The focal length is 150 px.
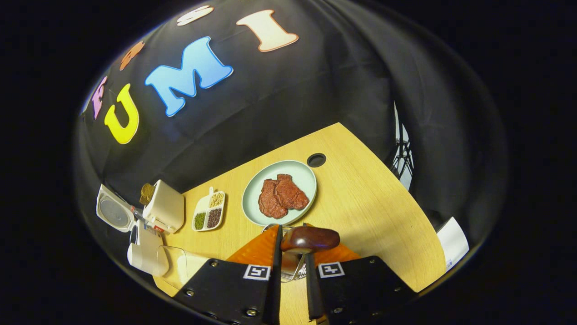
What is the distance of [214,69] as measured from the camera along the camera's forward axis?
37.1cm

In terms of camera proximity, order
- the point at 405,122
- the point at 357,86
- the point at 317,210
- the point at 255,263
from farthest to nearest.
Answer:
the point at 357,86, the point at 405,122, the point at 317,210, the point at 255,263

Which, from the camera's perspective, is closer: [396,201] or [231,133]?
[396,201]

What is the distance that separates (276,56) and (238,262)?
0.591m

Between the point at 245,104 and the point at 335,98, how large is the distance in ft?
1.147

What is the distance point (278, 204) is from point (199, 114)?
47.8cm

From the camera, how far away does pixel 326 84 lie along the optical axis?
473mm

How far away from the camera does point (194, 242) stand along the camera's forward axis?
1.117 ft

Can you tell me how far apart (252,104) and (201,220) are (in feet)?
1.640

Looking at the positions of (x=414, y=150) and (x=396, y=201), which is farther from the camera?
(x=414, y=150)

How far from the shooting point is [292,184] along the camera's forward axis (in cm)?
35.0

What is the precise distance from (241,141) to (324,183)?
16.03 inches

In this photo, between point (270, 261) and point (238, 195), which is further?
point (238, 195)

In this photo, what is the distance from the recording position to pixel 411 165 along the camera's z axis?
543mm

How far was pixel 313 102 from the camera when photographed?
521 millimetres

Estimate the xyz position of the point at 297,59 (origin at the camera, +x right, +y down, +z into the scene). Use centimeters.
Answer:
(3.3, -41.8, 40.0)

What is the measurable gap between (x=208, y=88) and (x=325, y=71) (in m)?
0.440

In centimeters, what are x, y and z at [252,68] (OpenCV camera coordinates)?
(-12.5, -37.6, 40.0)

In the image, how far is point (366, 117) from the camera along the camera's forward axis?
50.6cm

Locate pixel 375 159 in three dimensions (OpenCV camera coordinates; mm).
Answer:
(206, -7, 304)

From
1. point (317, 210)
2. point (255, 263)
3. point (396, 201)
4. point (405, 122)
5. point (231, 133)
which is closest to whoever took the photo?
point (255, 263)

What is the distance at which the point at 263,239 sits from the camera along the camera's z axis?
10.7 cm

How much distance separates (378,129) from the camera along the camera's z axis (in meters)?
0.520
